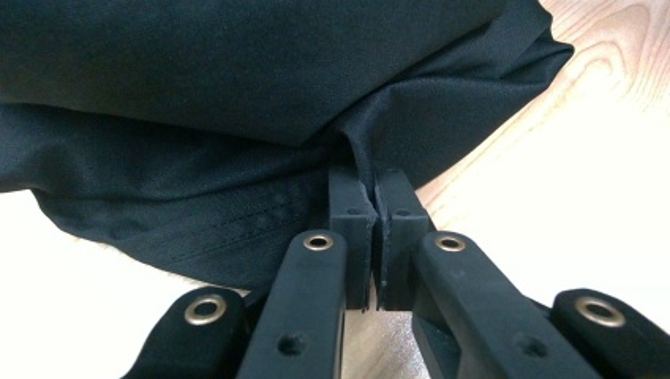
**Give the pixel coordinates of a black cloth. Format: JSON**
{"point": [237, 119]}

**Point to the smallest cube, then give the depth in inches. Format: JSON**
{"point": null, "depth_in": null}

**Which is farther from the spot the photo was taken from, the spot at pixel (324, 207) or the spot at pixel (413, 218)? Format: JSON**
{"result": "spot at pixel (324, 207)"}

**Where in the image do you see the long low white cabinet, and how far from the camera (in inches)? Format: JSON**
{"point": null, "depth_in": null}

